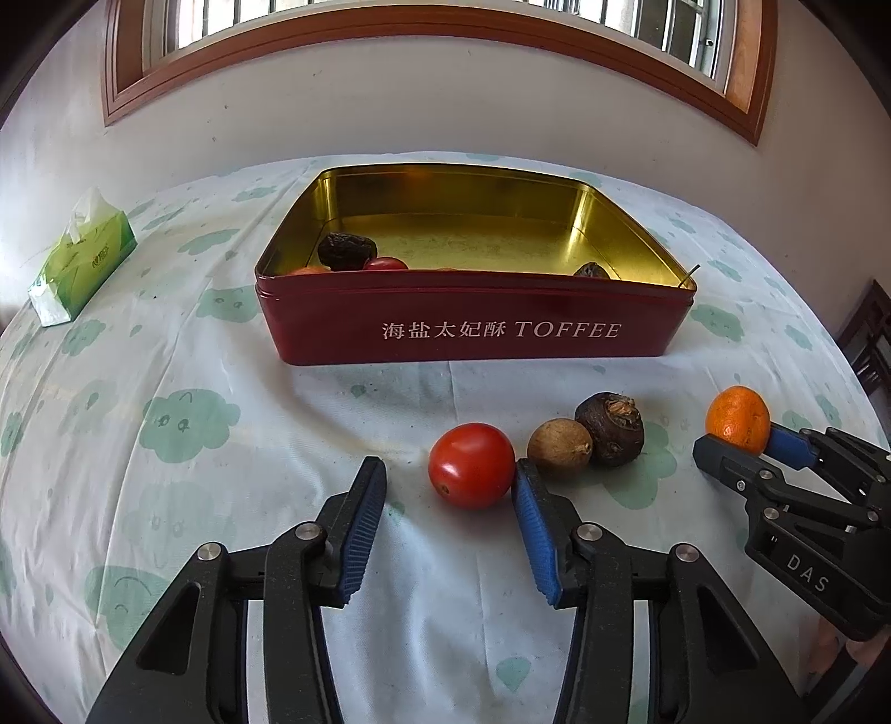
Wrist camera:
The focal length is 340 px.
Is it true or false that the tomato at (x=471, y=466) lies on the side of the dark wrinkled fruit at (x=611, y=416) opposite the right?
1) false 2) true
2) true
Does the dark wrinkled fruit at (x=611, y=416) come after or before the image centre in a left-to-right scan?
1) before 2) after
2) after
